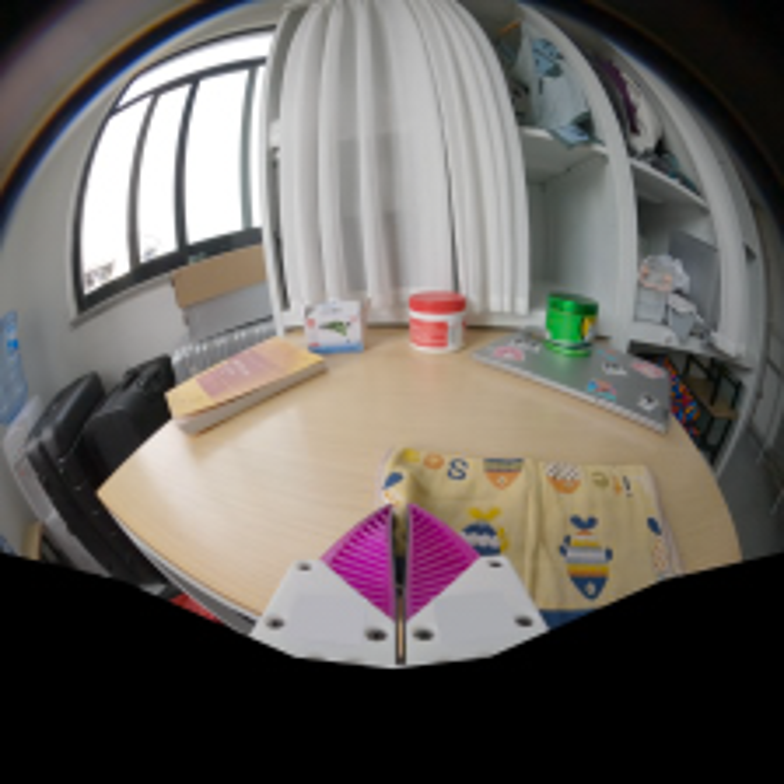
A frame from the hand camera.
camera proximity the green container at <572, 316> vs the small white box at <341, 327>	green container
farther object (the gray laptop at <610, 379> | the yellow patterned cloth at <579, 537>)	gray laptop
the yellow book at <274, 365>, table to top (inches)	1.0
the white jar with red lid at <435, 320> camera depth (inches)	18.6
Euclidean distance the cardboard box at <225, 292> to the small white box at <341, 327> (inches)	20.6
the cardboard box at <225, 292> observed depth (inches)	30.9
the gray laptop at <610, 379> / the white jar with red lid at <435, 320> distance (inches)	11.2
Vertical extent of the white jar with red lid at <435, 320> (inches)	3.5
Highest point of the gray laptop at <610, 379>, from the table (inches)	0.8
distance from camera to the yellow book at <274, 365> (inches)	17.9
